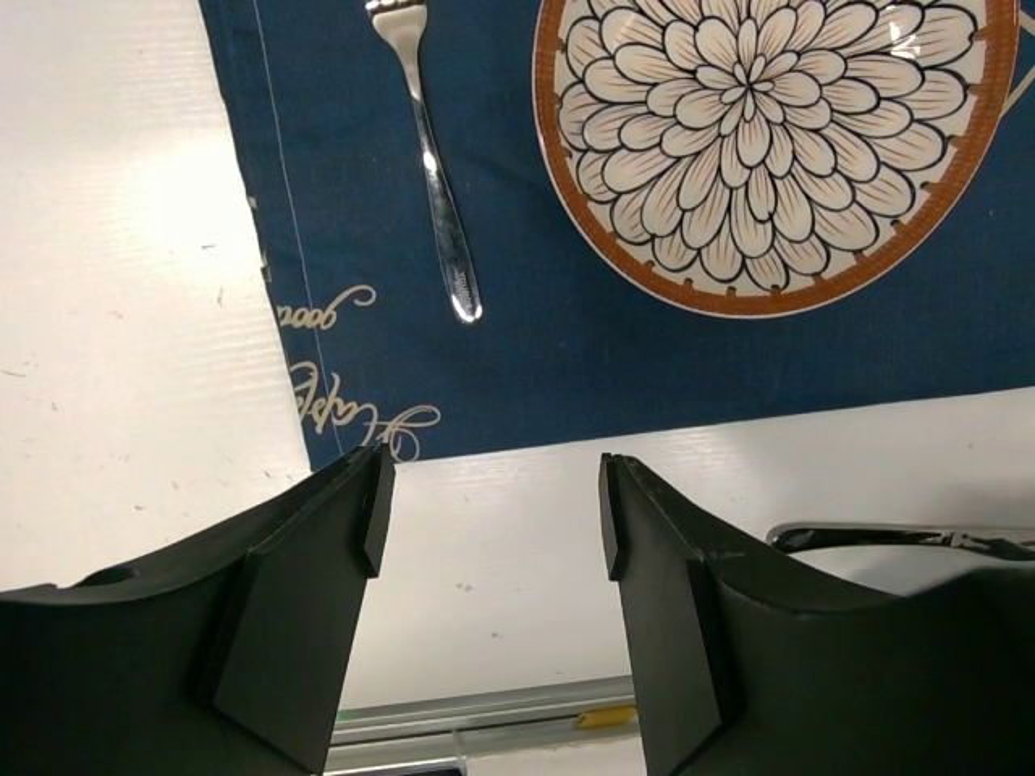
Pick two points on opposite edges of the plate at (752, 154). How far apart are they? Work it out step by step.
Physical size ≈ 19.4 cm
Edges: (545, 158), (980, 158)
Apparent size = 980 − 545 = 435 px
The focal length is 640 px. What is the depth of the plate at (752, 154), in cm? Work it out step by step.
Distance from the camera = focal length × physical size ÷ apparent size = 640 × 19.4 ÷ 435 = 28.5 cm
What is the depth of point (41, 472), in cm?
34.4
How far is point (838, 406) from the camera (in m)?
0.353
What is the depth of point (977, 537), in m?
0.390
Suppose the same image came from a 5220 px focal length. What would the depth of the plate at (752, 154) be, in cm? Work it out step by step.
Distance from the camera = focal length × physical size ÷ apparent size = 5220 × 19.4 ÷ 435 = 232.8 cm
